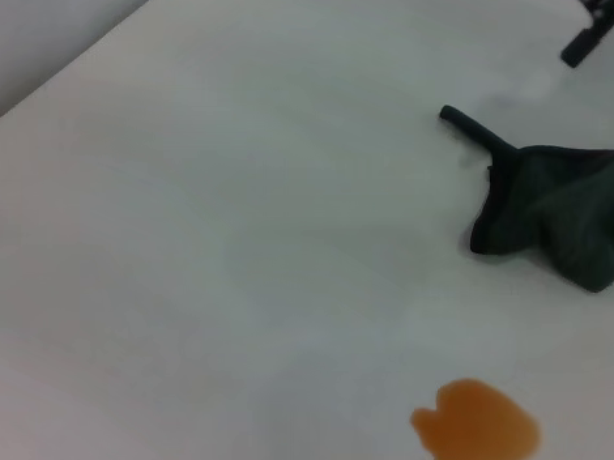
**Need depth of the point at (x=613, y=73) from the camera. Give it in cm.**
Roughly 55.1 cm from the viewpoint.

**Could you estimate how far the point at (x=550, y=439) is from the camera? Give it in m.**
I'd say 0.364 m.

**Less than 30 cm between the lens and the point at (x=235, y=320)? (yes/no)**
no

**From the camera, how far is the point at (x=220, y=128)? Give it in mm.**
About 472 mm from the camera.

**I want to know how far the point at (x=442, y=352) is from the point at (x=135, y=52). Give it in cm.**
27.2 cm or so.

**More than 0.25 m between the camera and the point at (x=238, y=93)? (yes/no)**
yes

